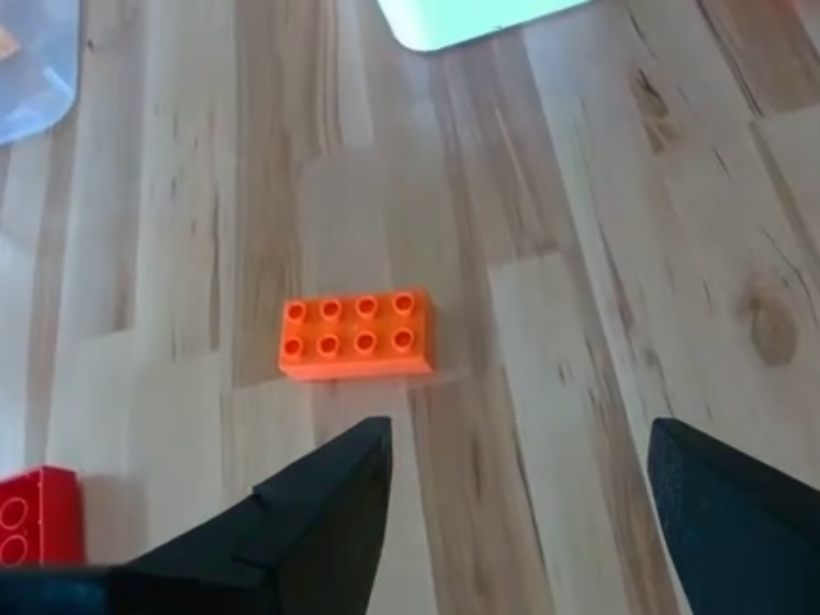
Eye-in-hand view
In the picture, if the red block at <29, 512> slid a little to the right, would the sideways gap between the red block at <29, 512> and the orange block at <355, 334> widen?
no
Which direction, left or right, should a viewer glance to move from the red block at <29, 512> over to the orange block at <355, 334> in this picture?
right
